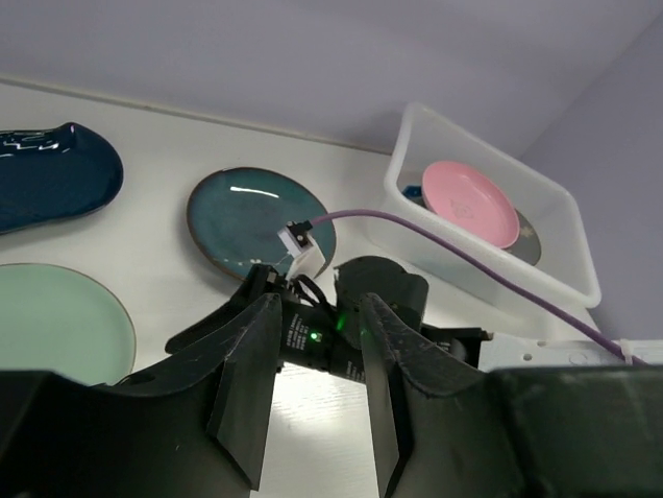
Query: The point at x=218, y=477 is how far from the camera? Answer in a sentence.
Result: The camera is separated from the point at x=218, y=477 by 7.5 cm.
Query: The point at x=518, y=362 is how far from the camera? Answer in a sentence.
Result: The camera is separated from the point at x=518, y=362 by 31.1 cm.
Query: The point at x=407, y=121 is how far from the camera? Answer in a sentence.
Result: The camera is separated from the point at x=407, y=121 by 70.5 cm.
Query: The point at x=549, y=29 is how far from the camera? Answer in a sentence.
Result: The camera is separated from the point at x=549, y=29 by 72.3 cm.
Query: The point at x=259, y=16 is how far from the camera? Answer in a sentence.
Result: The camera is separated from the point at x=259, y=16 by 59.5 cm.
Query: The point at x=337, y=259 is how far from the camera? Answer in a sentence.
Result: The camera is separated from the point at x=337, y=259 by 62.1 cm.
